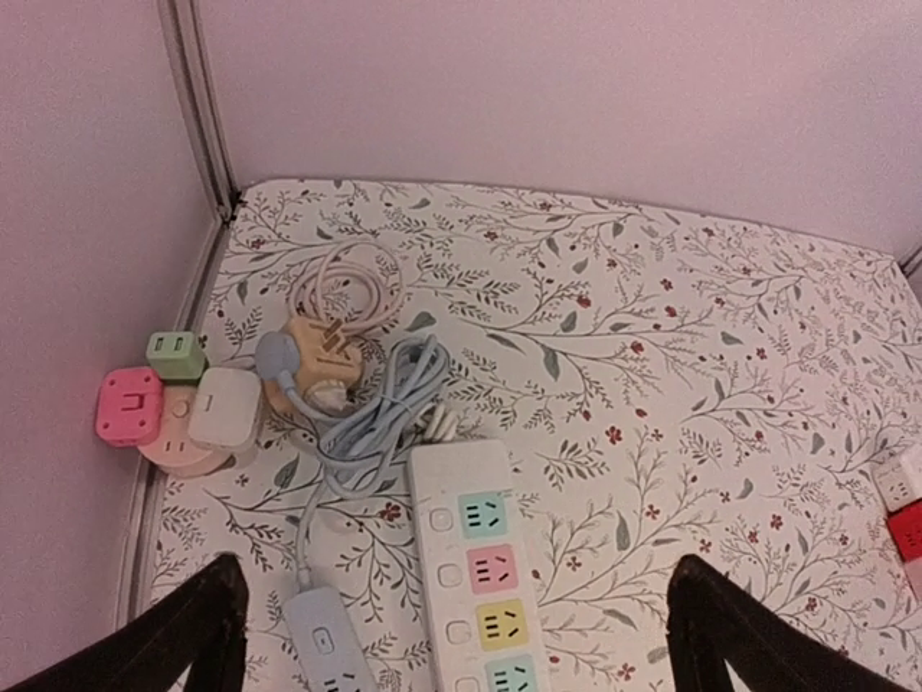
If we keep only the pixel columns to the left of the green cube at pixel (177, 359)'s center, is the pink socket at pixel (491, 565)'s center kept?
no

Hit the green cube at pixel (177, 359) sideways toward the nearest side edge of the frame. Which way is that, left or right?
left

